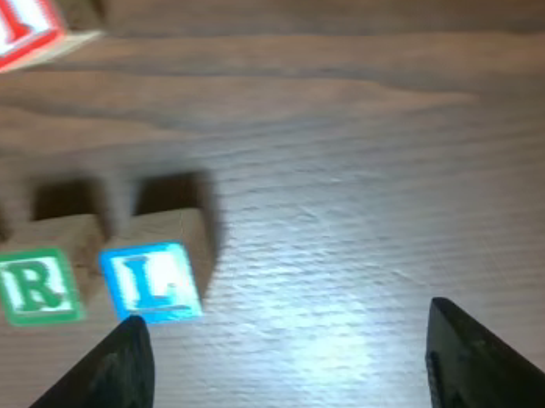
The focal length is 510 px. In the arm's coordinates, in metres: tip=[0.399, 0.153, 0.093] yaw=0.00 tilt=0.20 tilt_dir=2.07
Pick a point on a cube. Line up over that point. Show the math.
Cube: pixel (21, 5)
Where the gripper would land: (301, 190)
Gap right in the image ≈ -0.084 m
Gap up in the image ≈ 0.065 m
Image right, in the arm's axes = (cos(yaw), sin(yaw)) = (cos(0.00), sin(0.00)) = (1.000, 0.000)
Image up, in the arm's axes = (-sin(yaw), cos(yaw)) = (0.000, 1.000)
Move = gap right * image right + gap up * image up = -0.084 * (1.000, 0.000) + 0.065 * (0.000, 1.000) = (-0.084, 0.065) m
Target = tip + move = (0.399, 0.153) + (-0.084, 0.065) = (0.315, 0.218) m
Distance to move = sqrt((-0.084)^2 + 0.065^2) = 0.106 m
Lined up before moving (within 0.02 m)? 0.106 >= 0.02, so no
